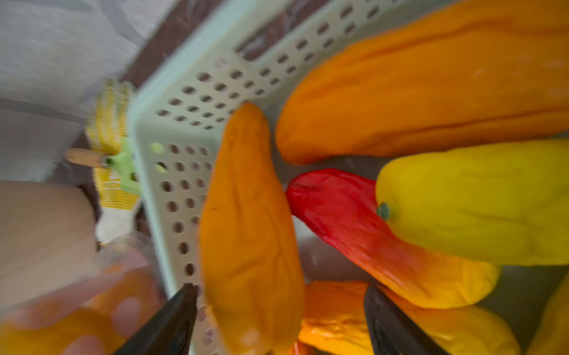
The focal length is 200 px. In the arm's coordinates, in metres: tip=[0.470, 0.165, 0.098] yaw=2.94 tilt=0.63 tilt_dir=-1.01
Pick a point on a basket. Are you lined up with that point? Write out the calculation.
Basket: at (206, 80)
Where the gripper would land if lowered vertically: (279, 292)
Error right in the picture ~ -0.065 m
Error up in the picture ~ 0.111 m
Picture right, in the arm's axes = (cos(yaw), sin(yaw)) = (cos(2.94), sin(2.94)) = (-0.980, 0.200)
Picture up, in the arm's axes = (-sin(yaw), cos(yaw)) = (-0.200, -0.980)
Move = error right * picture right + error up * picture up = -0.065 * (-0.980, 0.200) + 0.111 * (-0.200, -0.980) = (0.042, -0.122) m
Target = tip + move = (0.470, 0.165) + (0.042, -0.122) = (0.512, 0.043) m
Distance to move = sqrt(0.042**2 + (-0.122)**2) = 0.129 m
Lined up (within 0.02 m)? 0.129 >= 0.02, so no
